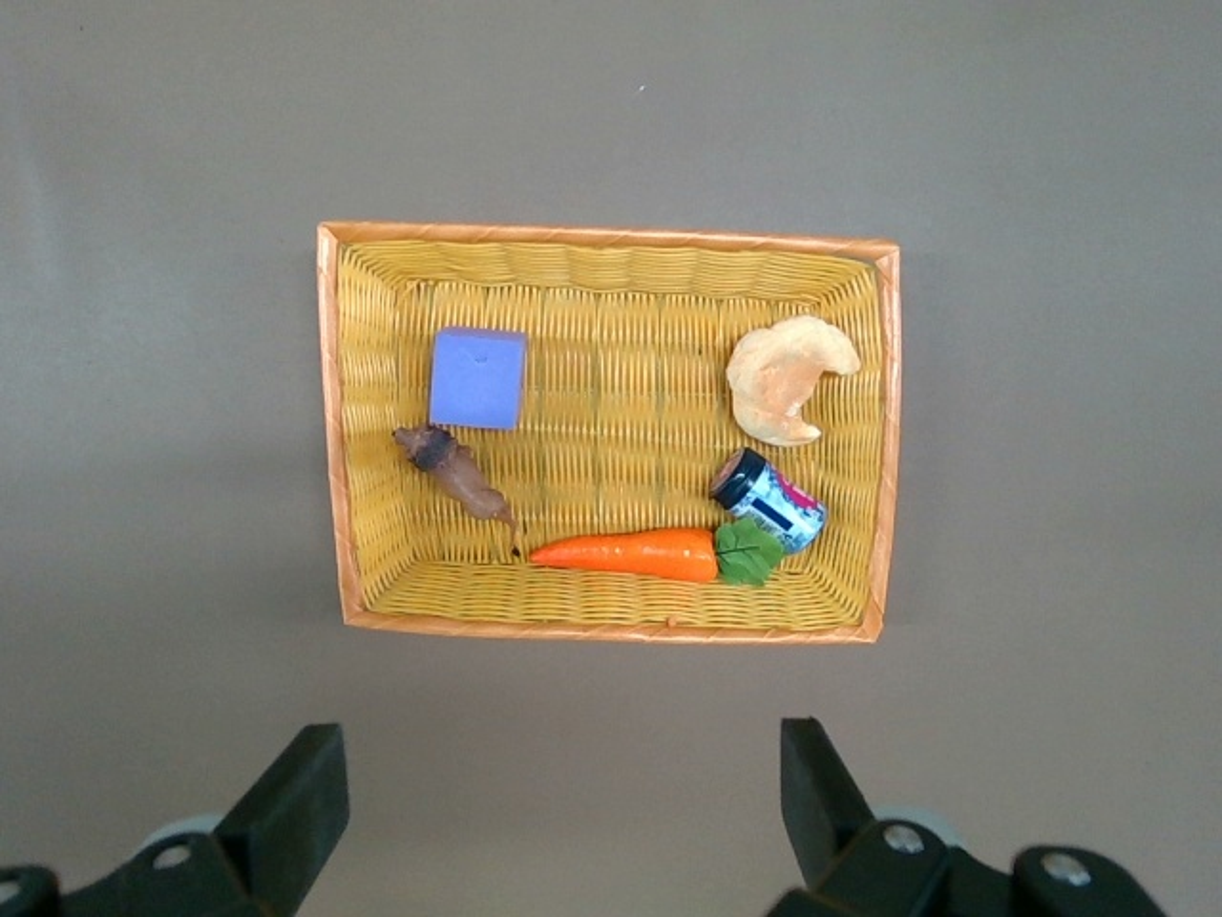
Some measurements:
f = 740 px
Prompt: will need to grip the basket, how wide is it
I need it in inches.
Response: 15.4 inches.

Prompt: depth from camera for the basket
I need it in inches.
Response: 21.7 inches.

